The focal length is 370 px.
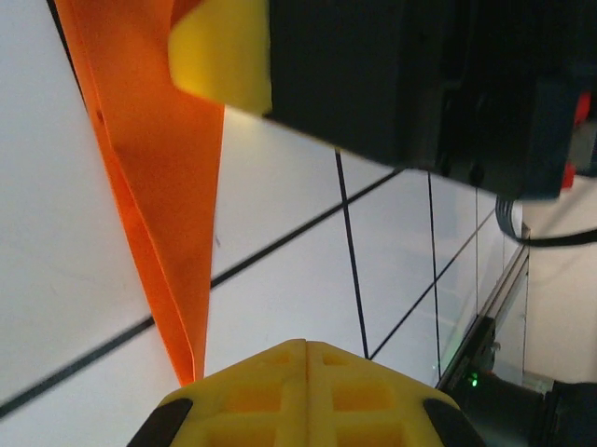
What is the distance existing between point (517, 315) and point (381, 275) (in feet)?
1.451

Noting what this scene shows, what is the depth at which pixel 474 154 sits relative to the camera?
0.087m

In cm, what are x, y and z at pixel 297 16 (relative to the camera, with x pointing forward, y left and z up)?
(8.1, 0.0, 4.6)

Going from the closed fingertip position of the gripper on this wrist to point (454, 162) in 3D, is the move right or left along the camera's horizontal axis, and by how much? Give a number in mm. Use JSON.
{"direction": "right", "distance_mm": 40}

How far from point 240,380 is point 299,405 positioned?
15 mm

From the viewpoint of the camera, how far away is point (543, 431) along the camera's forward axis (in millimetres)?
284

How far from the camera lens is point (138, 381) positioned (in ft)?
0.366

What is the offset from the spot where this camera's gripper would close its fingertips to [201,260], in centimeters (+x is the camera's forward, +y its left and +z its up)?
(2.8, 3.3, 2.3)

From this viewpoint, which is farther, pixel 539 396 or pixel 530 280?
pixel 530 280

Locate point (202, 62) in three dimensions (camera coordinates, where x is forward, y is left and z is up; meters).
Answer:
(0.095, 0.024, 0.042)

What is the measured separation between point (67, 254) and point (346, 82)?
81 millimetres

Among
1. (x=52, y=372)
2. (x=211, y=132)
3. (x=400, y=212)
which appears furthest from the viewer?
(x=400, y=212)

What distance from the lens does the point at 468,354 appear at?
14.23 inches

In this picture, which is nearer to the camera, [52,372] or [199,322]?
[52,372]

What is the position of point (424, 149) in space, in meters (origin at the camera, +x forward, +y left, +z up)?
(0.097, -0.034, 0.020)

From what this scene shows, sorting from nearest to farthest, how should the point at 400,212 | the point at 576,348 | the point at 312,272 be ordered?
1. the point at 312,272
2. the point at 400,212
3. the point at 576,348

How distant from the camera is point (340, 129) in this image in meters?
0.088

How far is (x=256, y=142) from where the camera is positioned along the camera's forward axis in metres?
0.135

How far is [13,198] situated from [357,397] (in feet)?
0.287

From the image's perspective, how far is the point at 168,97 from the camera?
106 mm

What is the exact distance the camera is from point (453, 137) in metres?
0.096

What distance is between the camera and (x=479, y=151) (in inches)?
3.34

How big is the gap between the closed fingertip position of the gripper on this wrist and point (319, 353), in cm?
1.3

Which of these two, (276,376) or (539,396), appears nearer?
(276,376)

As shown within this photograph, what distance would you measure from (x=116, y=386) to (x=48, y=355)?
0.073 ft

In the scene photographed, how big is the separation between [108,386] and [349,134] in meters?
0.097

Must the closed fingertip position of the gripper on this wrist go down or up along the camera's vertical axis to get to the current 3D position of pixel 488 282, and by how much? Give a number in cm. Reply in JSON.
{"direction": "down", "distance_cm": 2.9}
